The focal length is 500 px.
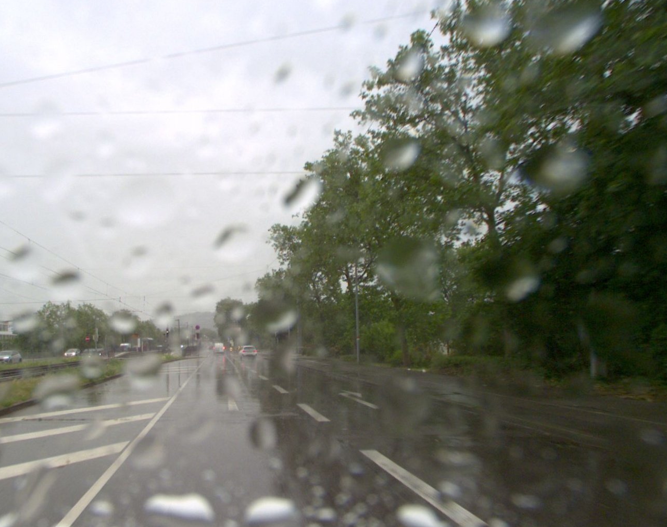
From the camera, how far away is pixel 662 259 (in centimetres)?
1215

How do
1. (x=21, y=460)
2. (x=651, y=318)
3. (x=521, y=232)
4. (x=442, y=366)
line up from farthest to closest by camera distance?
(x=442, y=366) → (x=521, y=232) → (x=651, y=318) → (x=21, y=460)

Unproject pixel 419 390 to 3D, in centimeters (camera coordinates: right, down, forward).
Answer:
(233, 366, 1513)

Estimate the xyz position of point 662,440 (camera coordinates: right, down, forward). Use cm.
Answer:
(436, 247, 786)

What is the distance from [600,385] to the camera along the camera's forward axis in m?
14.1

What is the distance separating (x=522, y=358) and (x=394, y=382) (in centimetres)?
410

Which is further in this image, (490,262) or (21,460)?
(490,262)

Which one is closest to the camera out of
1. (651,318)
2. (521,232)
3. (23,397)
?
(23,397)

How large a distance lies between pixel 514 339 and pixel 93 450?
14.8 metres

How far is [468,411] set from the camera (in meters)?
12.0

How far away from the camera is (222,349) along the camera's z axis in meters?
73.5

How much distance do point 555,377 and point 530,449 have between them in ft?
29.8

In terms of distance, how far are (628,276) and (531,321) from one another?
5.23 meters

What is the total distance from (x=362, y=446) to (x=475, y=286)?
560 inches

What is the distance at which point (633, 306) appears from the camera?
13.4m

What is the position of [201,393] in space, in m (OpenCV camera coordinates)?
(-17.06, 16.33, 61.62)

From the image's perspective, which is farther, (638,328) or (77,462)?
(638,328)

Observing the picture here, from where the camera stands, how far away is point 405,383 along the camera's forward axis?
1758 centimetres

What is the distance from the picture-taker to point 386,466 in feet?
20.7

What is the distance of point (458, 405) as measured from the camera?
12.5 metres

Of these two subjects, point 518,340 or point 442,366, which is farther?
point 442,366

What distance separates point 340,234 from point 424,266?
4.53 meters

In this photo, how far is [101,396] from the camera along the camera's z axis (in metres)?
17.6
